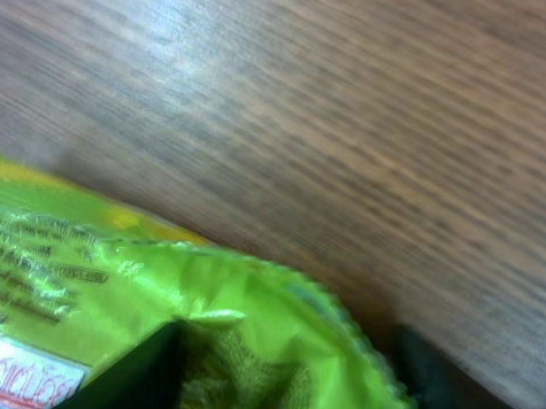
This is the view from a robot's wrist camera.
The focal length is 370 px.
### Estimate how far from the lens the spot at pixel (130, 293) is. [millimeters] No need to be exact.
93 millimetres

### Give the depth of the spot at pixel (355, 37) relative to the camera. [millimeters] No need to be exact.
95 millimetres

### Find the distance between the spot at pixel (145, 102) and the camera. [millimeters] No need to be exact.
109 millimetres

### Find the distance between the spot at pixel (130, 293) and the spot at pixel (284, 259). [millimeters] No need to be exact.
40 millimetres

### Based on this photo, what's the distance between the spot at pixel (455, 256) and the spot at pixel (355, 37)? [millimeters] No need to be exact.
62 millimetres

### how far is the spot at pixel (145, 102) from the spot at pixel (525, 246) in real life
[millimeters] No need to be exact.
109 millimetres

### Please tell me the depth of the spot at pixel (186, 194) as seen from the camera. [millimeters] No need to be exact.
108 millimetres

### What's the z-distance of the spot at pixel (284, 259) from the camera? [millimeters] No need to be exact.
102 millimetres

